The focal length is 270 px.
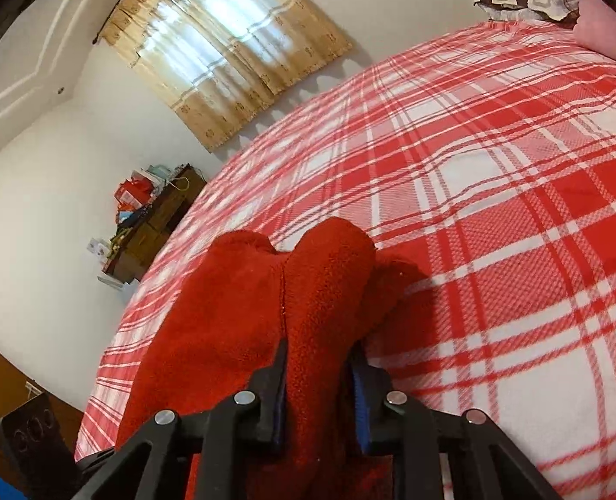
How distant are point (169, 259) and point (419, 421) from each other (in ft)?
2.47

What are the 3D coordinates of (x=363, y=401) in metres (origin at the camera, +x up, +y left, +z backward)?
(-0.047, -0.017, -0.072)

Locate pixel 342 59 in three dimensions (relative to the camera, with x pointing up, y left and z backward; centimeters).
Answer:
(140.0, -22.9, -155.0)

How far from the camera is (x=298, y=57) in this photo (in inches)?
60.64

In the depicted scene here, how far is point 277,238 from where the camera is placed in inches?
11.32

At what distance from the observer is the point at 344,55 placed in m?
1.53

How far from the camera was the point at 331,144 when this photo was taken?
39.0 cm

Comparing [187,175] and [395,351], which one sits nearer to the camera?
[395,351]

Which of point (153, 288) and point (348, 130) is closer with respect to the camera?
point (348, 130)

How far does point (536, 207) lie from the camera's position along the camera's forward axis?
108 millimetres

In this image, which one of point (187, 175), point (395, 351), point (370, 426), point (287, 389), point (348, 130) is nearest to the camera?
point (370, 426)

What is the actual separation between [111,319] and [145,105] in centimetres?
201.2

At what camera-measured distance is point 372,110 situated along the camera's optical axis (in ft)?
1.29

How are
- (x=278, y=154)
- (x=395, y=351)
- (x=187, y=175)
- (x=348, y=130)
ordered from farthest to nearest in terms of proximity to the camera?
(x=187, y=175)
(x=278, y=154)
(x=348, y=130)
(x=395, y=351)

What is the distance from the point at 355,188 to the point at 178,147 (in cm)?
260.2

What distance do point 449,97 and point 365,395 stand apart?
13.52 inches

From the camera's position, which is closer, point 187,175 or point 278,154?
point 278,154

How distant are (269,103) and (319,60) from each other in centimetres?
51.0

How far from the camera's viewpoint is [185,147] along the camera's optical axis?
226.9 centimetres

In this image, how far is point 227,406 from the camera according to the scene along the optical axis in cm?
7.0

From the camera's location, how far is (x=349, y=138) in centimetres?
35.7

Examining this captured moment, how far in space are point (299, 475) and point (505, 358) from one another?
94 millimetres

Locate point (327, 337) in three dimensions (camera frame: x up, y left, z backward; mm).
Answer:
(-32, -7, -95)
